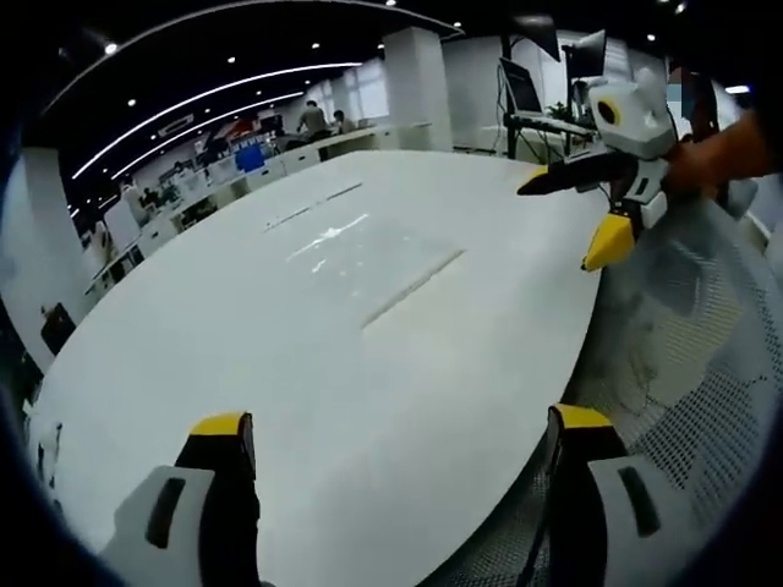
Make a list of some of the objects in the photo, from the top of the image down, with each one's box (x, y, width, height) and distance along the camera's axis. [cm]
black computer monitor: [259, 115, 24, 18]; 376.6 cm
white desk: [280, 124, 152, 51]; 337.5 cm
white desk: [31, 152, 576, 435]; 23.5 cm

